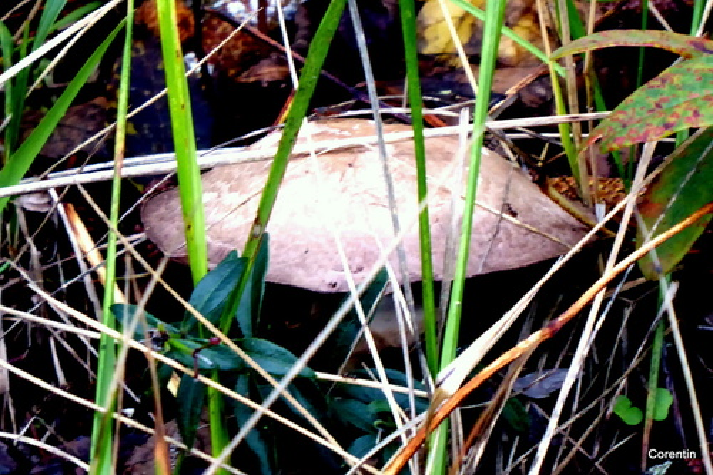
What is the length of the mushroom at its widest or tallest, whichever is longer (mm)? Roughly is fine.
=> 108 mm
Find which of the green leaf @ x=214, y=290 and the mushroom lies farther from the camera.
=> The mushroom
